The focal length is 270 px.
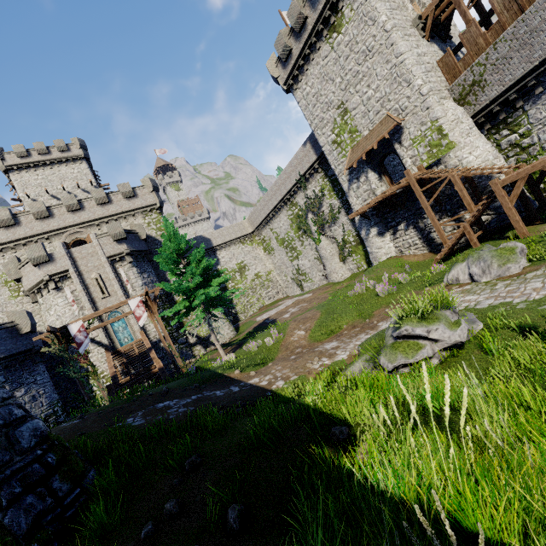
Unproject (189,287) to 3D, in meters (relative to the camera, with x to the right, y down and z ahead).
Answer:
(-5.84, 1.05, 19.16)

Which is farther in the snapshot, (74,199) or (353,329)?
(74,199)

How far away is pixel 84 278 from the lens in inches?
1073

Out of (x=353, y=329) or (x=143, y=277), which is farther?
(x=143, y=277)

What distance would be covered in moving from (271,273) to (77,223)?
2914 cm

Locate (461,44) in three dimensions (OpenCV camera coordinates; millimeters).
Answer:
(13200, -16013, 19156)

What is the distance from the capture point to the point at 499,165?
16750 mm

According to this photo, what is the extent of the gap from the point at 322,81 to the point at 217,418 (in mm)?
26796

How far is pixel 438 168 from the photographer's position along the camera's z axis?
19062mm

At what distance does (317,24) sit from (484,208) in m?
19.0

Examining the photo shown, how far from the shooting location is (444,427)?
161 inches

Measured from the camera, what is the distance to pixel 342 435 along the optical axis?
13.6 ft

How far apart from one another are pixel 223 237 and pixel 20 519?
4376 cm

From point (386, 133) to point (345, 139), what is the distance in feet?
14.8

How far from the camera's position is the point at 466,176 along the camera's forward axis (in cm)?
1747

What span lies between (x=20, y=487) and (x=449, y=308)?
34.9 ft

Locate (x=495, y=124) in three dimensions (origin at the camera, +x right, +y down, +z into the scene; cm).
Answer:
(1437, -957, 1766)

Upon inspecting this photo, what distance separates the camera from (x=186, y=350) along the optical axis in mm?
30656

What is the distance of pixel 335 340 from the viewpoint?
13.3m

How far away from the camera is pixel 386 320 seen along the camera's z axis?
1291 cm

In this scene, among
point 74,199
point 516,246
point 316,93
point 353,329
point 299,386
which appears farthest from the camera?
point 74,199

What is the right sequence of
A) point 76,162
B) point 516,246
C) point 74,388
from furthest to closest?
point 76,162 → point 74,388 → point 516,246

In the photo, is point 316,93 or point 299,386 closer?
point 299,386
